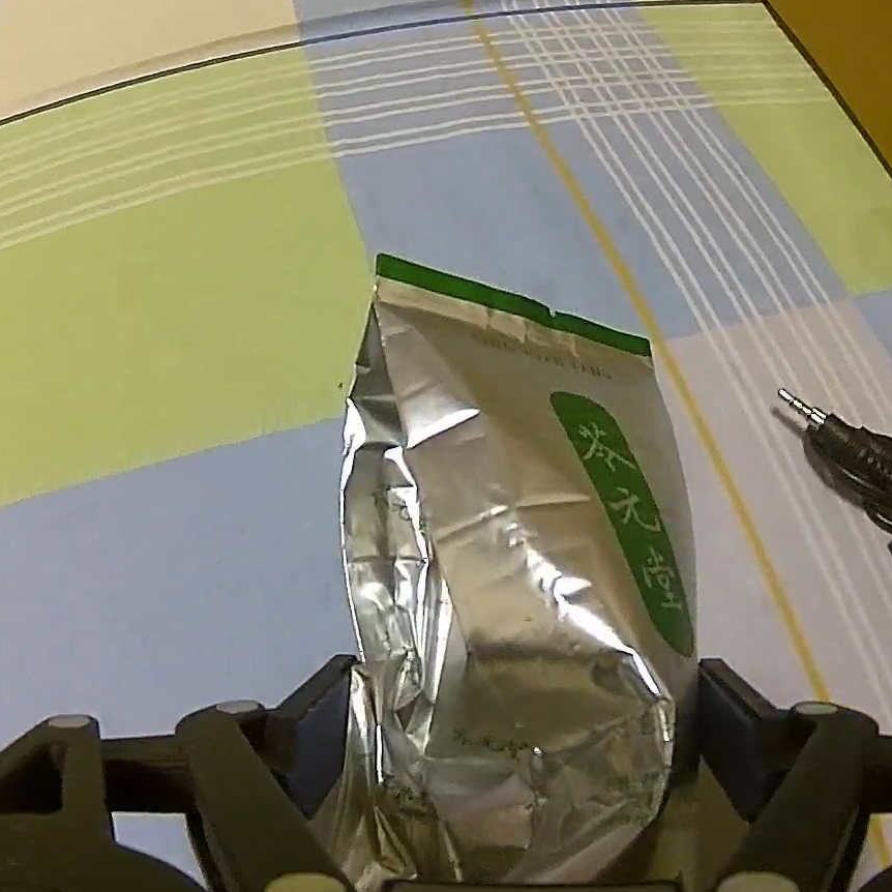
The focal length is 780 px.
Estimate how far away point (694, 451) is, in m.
0.20
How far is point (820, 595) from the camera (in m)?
0.19
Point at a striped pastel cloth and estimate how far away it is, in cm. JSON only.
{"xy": [67, 175], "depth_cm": 21.5}
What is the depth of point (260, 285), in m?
0.21
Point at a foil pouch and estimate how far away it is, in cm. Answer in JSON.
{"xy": [515, 521], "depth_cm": 13.1}
